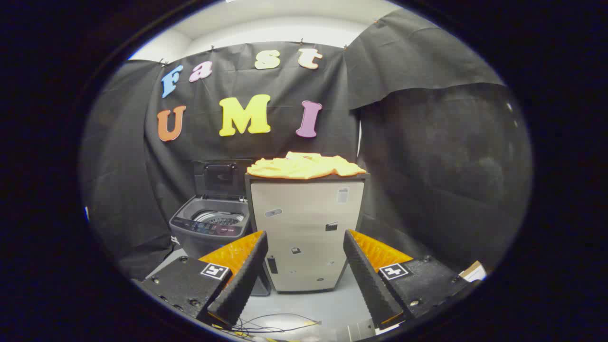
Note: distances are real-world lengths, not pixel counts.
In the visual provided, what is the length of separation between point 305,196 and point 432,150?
0.524m

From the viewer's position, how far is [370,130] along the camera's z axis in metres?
0.861

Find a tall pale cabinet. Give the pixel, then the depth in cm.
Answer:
(306, 228), 45.9 cm

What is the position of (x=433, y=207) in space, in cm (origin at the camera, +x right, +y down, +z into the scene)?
(51.5, 16.4, 45.0)

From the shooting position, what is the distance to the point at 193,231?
39.5 centimetres

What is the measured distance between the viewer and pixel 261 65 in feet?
2.647

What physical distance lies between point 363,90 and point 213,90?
1.030 metres

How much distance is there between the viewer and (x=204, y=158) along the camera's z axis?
933mm

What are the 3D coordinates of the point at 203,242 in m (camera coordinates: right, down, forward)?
(-0.384, 0.292, 0.402)

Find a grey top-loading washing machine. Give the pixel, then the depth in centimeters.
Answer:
(210, 228), 43.6 centimeters

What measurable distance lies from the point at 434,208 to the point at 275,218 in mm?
614

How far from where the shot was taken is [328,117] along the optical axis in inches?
39.62

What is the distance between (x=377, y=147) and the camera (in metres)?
0.811

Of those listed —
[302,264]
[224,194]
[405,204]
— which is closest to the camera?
[302,264]

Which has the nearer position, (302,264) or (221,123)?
(302,264)

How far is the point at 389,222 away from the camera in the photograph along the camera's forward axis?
711mm

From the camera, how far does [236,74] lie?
79.0cm

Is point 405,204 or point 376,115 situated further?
point 376,115

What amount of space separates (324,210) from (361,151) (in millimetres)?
683
